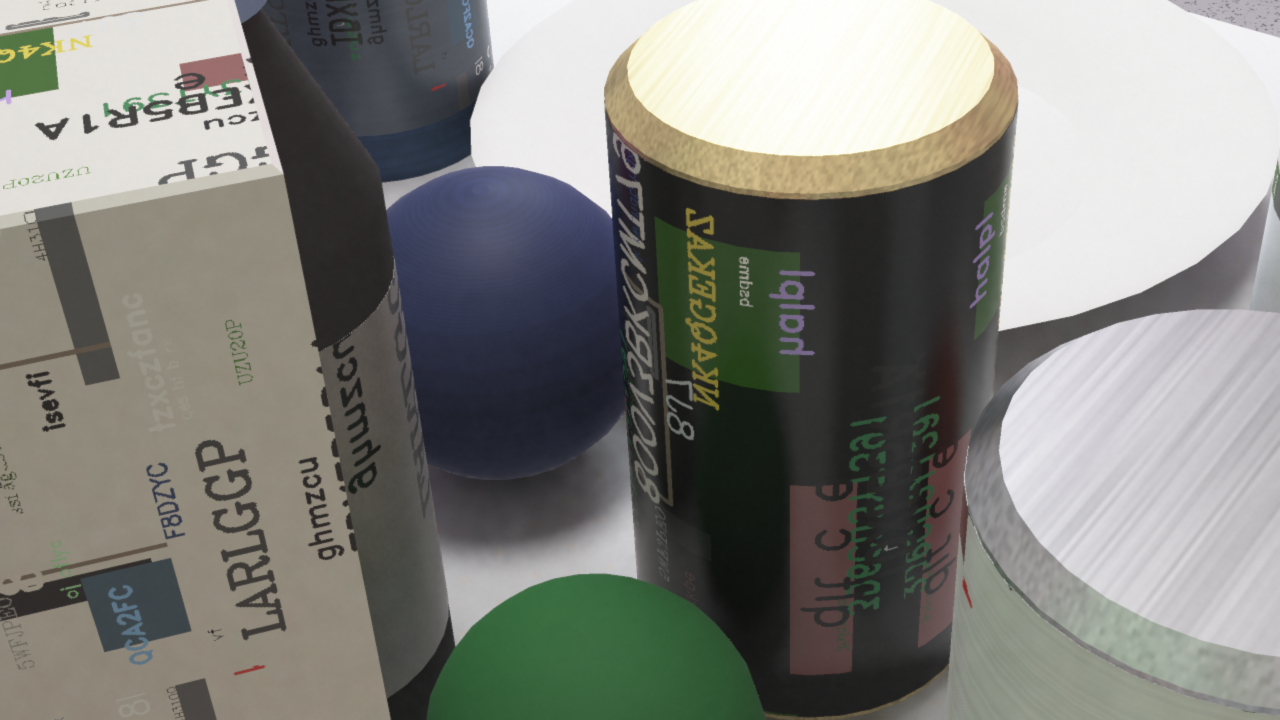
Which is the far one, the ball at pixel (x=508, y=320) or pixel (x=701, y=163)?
The ball at pixel (x=508, y=320)
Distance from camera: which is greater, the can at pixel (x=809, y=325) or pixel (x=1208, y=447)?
The can at pixel (x=809, y=325)
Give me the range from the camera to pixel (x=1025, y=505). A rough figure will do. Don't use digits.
Twenty-two centimetres
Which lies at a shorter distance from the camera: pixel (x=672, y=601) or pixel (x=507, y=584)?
Pixel (x=672, y=601)
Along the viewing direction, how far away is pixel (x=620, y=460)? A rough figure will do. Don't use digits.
Forty centimetres
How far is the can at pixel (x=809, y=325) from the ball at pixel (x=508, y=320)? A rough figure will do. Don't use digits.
Nine centimetres
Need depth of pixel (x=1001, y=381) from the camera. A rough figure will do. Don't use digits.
Forty-two centimetres
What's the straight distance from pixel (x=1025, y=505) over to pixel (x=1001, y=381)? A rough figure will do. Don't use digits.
Twenty centimetres
